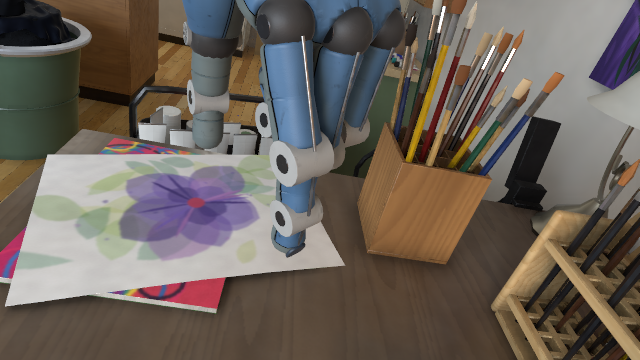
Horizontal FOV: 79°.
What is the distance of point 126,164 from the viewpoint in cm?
57.9

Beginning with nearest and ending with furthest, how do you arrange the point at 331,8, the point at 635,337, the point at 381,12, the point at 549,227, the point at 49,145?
the point at 331,8
the point at 381,12
the point at 635,337
the point at 549,227
the point at 49,145

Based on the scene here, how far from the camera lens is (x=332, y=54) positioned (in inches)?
8.42

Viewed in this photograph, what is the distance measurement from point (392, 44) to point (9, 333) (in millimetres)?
403

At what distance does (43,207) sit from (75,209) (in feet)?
0.11

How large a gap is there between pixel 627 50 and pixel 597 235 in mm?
645

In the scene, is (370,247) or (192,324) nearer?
(192,324)

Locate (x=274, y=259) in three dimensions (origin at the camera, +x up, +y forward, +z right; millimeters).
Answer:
(-99, 489, -57)

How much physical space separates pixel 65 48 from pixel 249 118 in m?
1.42

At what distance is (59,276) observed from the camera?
0.40m

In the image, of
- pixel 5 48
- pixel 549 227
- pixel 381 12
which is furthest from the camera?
pixel 5 48

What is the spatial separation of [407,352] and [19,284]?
0.40 m

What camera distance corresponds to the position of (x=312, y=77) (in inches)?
8.17

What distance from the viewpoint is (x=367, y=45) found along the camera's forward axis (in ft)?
0.71

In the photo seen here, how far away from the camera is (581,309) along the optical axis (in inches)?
21.75

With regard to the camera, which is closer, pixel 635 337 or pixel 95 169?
pixel 635 337

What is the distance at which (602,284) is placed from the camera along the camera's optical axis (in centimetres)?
39.1

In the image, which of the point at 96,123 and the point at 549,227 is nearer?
the point at 549,227

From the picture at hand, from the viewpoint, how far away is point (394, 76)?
74.51 inches

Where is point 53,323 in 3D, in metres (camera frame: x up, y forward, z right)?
(-0.134, 0.364, -0.248)

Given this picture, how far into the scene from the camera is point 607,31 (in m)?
0.94

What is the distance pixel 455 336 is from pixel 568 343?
126 millimetres

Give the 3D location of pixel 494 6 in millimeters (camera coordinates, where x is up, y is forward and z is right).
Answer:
(654, 1473, 658)
